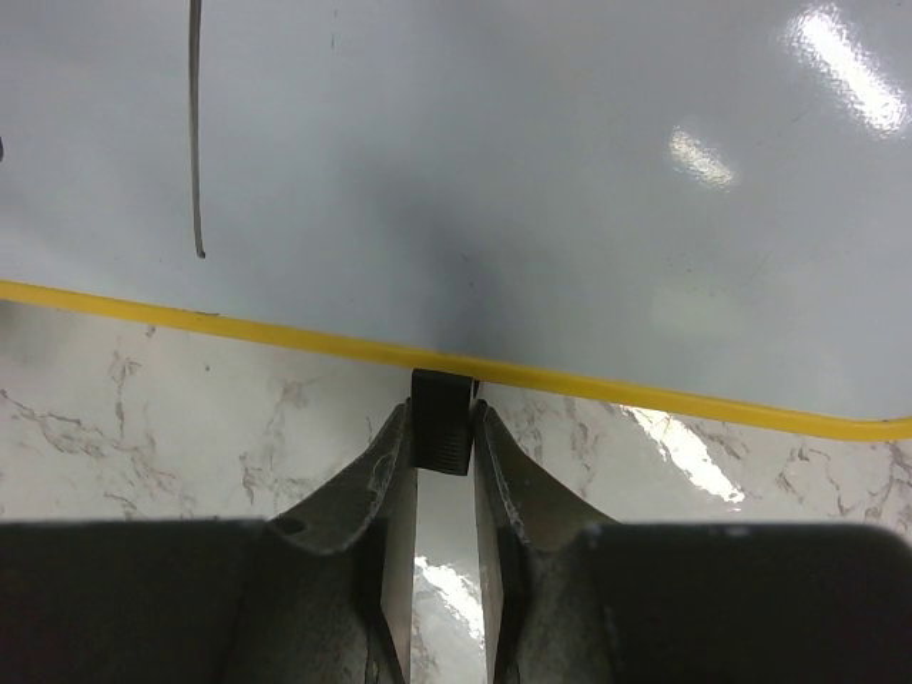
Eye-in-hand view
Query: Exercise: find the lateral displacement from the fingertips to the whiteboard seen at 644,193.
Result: 5.2 centimetres right, roughly.
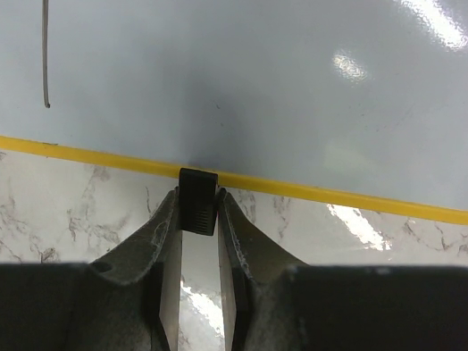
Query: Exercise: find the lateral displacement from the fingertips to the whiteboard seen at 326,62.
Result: 5.3 centimetres right, roughly.
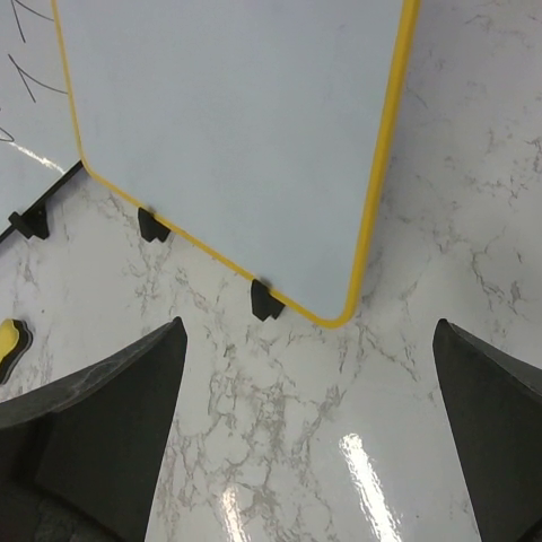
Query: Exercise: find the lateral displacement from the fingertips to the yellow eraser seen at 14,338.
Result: 31.4 centimetres left, roughly.
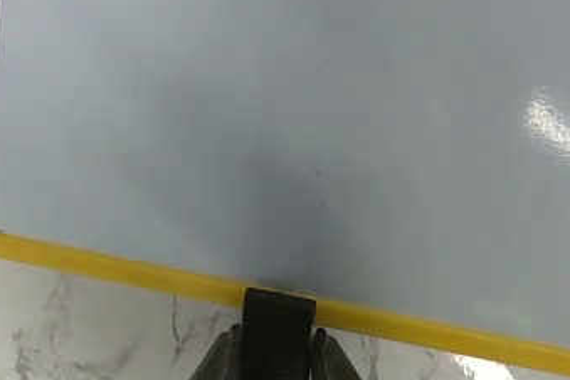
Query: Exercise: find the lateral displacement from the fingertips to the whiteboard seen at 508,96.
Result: 5.3 centimetres right, roughly.
